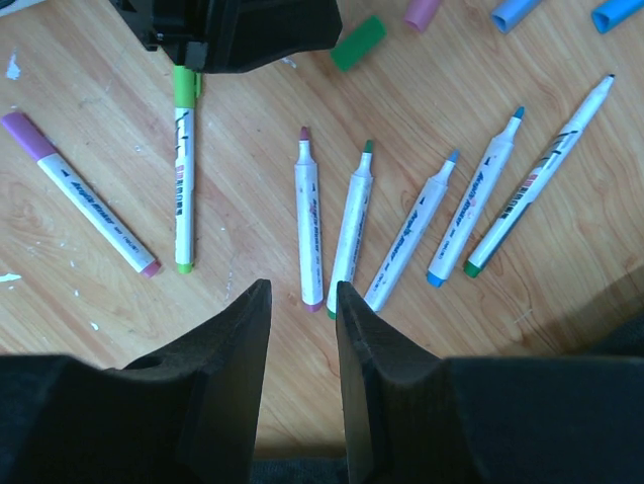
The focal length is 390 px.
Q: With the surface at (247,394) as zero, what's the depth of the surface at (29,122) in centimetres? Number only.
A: 13
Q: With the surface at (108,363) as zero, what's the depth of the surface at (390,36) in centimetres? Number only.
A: -7
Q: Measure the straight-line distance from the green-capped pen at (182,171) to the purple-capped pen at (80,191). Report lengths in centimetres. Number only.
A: 7
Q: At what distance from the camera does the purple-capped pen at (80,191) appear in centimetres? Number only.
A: 23
